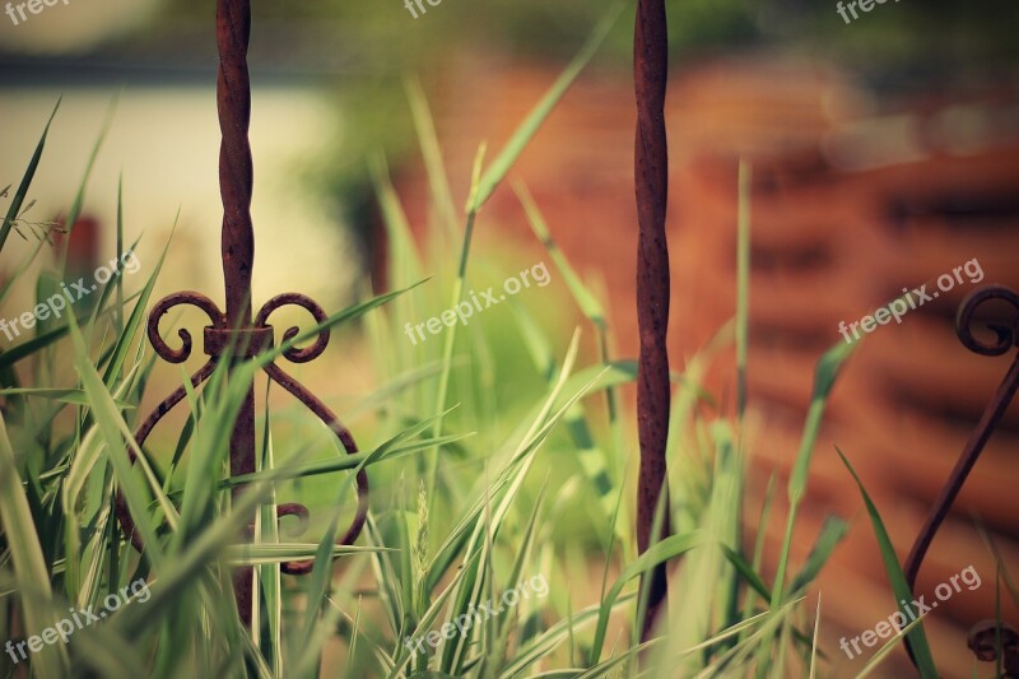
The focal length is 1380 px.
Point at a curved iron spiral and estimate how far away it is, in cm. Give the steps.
Pixel: (271, 373)
Opposite edges: (185, 292), (343, 544)
Size in the image = sqrt((343 - 185)**2 + (544 - 292)**2) = 297 px
Actual size ~ 11.5 cm
Depth = focal length * actual size / size in the image = 1380 * 11.5 / 297 = 53.4 cm
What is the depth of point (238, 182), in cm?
53.3
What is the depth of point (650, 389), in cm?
54.0
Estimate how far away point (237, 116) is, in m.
0.529
